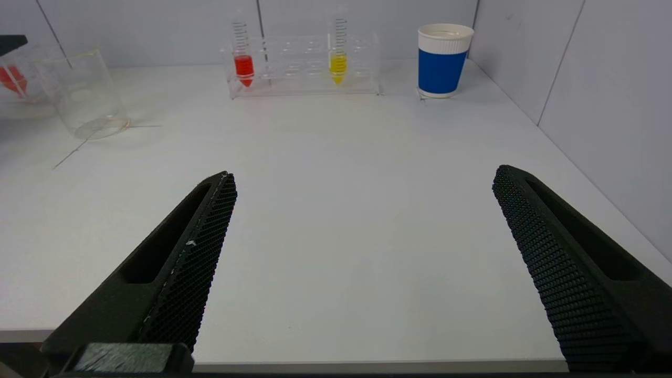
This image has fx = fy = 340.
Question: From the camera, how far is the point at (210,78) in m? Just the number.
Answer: 0.613

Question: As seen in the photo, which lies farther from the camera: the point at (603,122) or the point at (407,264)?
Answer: point at (603,122)

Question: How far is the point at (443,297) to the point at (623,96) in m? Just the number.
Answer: 0.250

